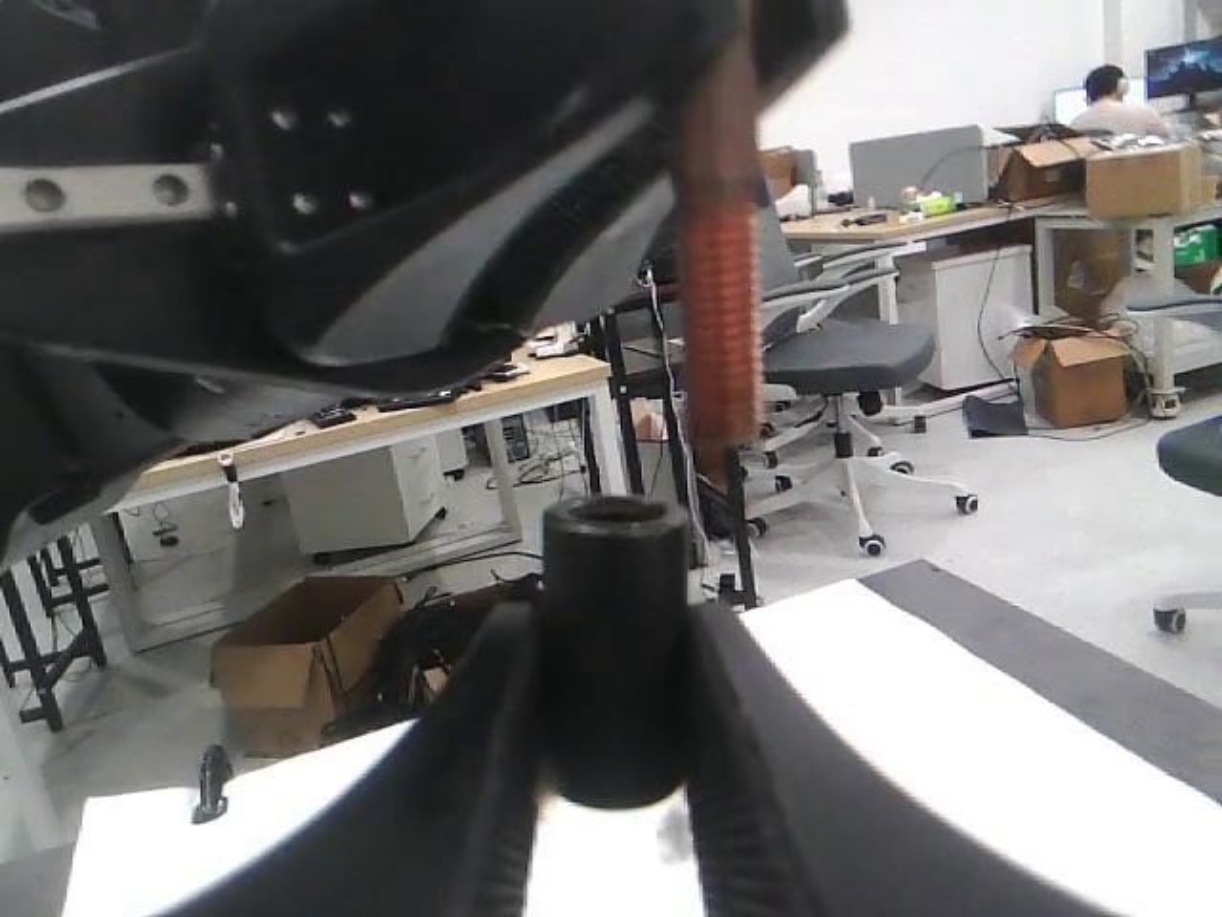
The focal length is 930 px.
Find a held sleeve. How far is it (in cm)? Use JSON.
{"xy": [615, 575], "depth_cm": 10.5}
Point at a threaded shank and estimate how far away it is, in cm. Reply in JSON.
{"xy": [720, 325], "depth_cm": 10.0}
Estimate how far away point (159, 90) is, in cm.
13.1
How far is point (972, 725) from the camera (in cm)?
58.9
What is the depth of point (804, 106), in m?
4.218
